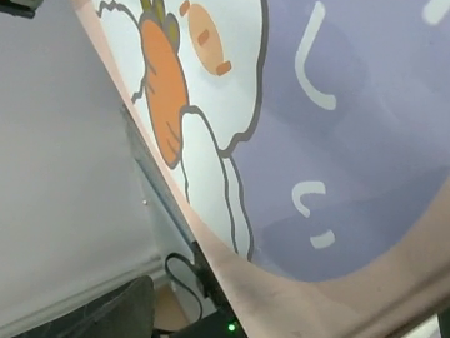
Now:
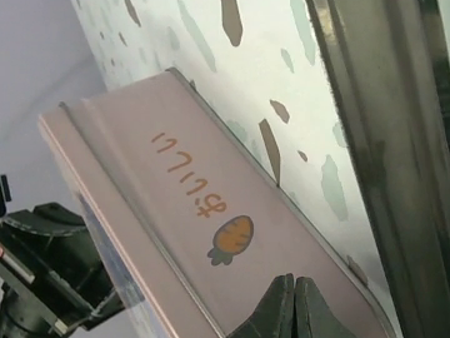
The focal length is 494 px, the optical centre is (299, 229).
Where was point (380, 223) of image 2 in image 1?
moved
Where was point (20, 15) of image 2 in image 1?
out of view
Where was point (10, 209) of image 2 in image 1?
out of view
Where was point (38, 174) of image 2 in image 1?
out of view
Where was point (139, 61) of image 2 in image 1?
out of view
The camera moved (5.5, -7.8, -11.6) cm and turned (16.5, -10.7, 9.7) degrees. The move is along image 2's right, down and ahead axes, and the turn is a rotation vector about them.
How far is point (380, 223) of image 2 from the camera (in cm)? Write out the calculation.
In image 1: it moved, so can't triangulate
Depth by eye ≈ 7.7 cm
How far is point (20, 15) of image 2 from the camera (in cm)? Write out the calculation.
In image 1: out of view, so can't triangulate
Depth by eye ≈ 44.2 cm
